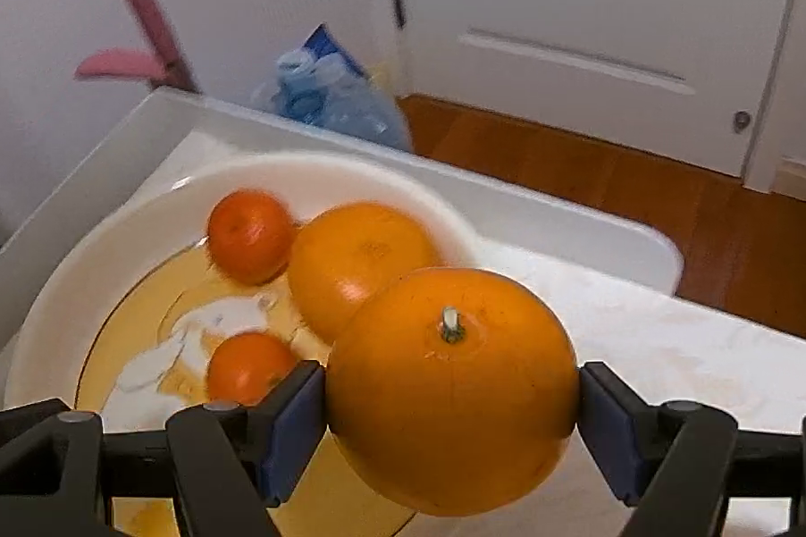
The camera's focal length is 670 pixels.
the orange seen at (449, 386)_width = 0.049 meters.
greater camera distance (the white tray seen at (177, 132), the orange seen at (449, 386)) = The white tray.
